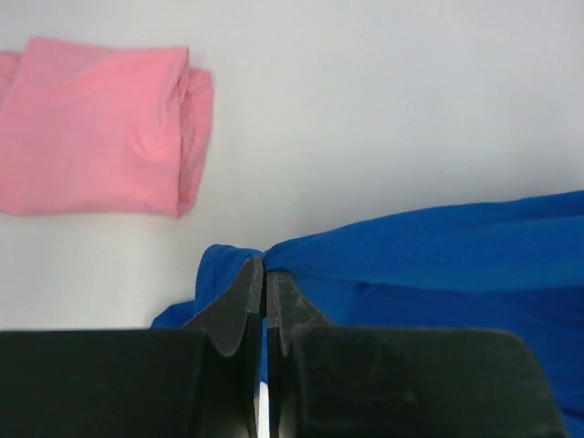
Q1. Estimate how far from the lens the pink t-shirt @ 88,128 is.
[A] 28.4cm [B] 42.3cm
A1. [B] 42.3cm

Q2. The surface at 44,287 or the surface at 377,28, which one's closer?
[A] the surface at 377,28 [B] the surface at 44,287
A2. [B] the surface at 44,287

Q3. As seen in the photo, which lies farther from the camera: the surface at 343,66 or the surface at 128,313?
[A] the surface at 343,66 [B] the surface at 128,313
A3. [A] the surface at 343,66

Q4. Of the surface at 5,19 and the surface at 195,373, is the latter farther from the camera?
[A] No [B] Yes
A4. [A] No

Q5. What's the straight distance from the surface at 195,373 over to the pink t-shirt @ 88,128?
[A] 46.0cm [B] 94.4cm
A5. [A] 46.0cm

